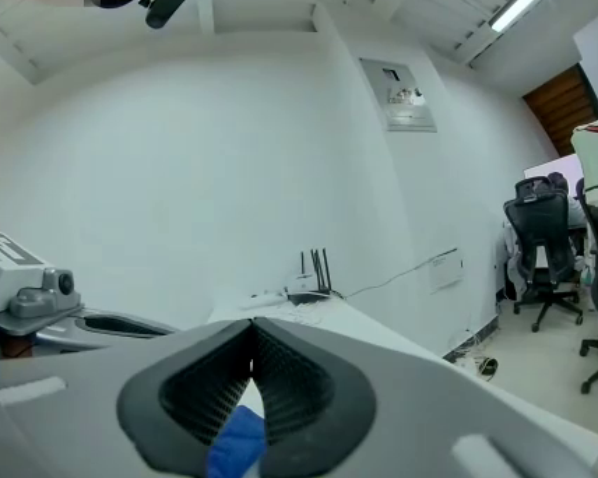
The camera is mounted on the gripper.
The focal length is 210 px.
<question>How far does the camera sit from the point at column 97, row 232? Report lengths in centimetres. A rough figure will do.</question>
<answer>88 centimeters</answer>
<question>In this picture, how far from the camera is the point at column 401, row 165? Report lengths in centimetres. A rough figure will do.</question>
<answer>117 centimeters</answer>
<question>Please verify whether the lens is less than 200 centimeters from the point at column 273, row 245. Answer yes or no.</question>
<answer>yes</answer>
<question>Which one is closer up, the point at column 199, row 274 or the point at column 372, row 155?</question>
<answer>the point at column 199, row 274</answer>
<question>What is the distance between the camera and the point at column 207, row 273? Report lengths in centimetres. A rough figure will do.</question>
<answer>106 centimeters</answer>
